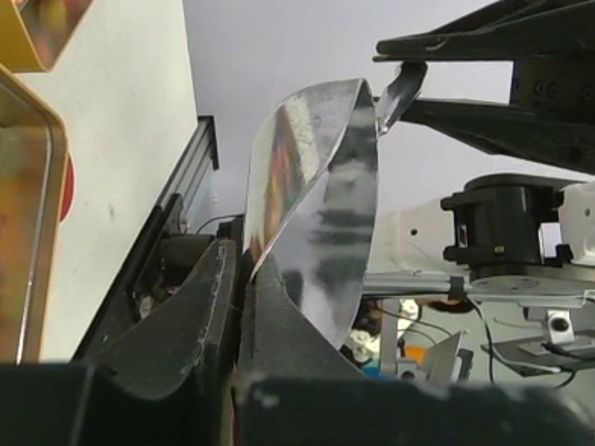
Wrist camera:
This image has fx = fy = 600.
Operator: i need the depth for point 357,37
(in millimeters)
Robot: 825 millimeters
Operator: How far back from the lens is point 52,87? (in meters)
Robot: 0.422 meters
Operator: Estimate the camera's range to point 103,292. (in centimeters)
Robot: 53.1 centimeters
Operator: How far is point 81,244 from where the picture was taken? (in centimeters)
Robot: 48.1 centimeters
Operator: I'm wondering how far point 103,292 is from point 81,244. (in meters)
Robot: 0.067 meters
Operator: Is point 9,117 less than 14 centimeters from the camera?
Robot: no
